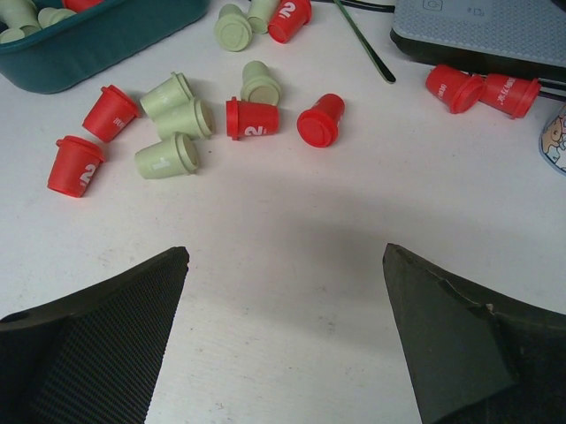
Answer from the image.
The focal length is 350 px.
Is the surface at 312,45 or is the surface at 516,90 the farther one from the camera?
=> surface at 312,45
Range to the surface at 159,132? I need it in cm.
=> 28.8
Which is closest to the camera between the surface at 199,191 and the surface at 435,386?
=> surface at 435,386
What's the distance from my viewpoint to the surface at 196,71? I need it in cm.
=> 34.2
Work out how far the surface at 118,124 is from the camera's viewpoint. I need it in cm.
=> 29.8
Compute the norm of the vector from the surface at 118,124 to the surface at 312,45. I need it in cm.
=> 20.6
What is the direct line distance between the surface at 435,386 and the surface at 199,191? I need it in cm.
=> 23.0
